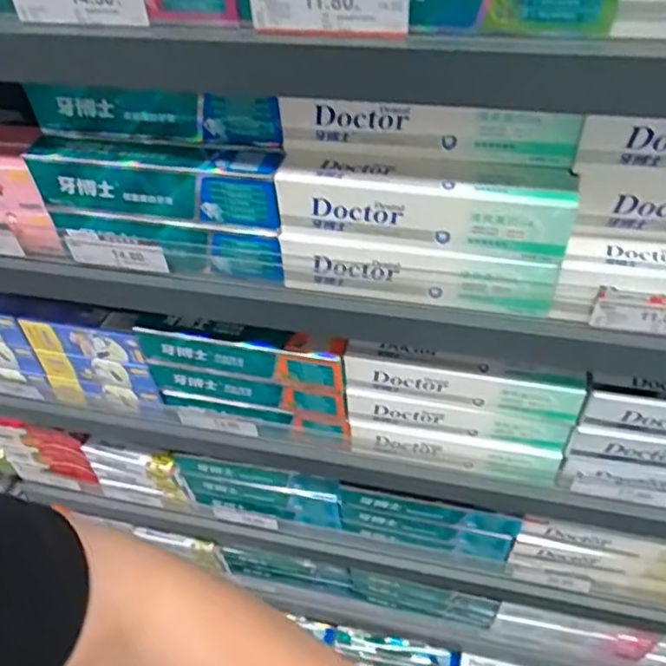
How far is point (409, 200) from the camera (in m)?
0.478
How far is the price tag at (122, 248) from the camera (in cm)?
58.1
